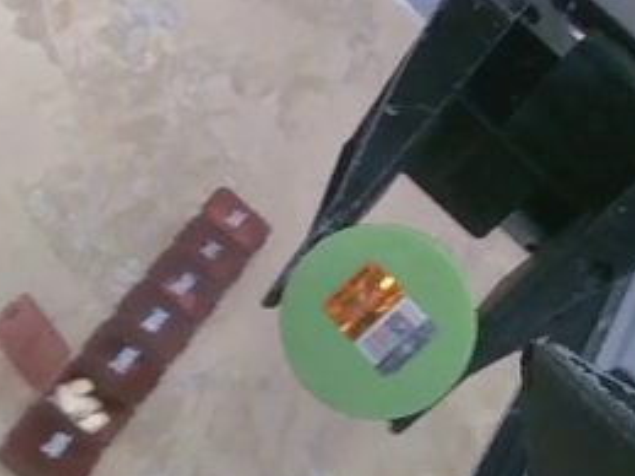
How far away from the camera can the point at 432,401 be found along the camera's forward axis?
0.24 meters

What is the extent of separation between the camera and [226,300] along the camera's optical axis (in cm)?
53.9

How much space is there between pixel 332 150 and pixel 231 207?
0.12 metres

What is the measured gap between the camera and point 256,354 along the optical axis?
1.751 feet

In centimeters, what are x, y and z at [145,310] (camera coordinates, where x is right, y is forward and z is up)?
(-8.7, 48.1, -3.6)

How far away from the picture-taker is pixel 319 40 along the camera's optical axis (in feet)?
2.26

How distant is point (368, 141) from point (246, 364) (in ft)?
0.84

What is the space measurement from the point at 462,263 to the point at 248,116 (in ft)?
0.58

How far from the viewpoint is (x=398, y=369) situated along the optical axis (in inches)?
9.48

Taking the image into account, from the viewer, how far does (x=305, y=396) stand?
539 millimetres

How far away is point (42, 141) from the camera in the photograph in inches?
20.50

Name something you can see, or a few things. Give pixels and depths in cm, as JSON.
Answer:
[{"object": "containers", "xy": [140, 330], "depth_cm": 47.4}]

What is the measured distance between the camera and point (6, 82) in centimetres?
52.5

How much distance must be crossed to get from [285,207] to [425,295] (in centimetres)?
35.9

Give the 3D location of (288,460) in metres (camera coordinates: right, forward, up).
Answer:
(-0.016, 0.514, -0.118)

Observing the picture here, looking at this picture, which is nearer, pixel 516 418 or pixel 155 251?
pixel 155 251
